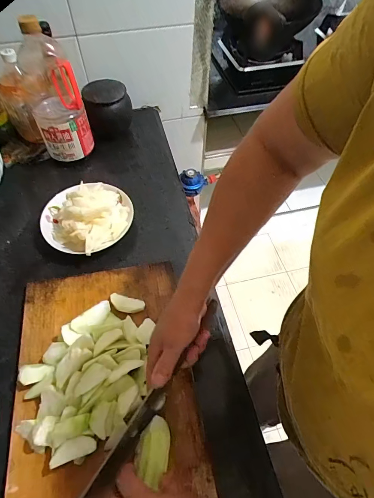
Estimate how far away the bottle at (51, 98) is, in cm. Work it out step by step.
Edge pixels: (28, 14), (74, 161)
Physical size ≈ 32.4 cm
Apparent size = sqrt((74 - 28)^2 + (161 - 14)^2) = 154 px
Focal length ≈ 310 px
Distance from the camera = focal length * physical size / apparent size = 310 * 32.4 / 154 = 65.2 cm
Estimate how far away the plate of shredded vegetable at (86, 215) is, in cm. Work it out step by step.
Edge pixels: (39, 219), (133, 219)
Physical size ≈ 18.7 cm
Apparent size = 133 - 39 = 94 px
Distance from the camera = focal length * physical size / apparent size = 310 * 18.7 / 94 = 61.7 cm
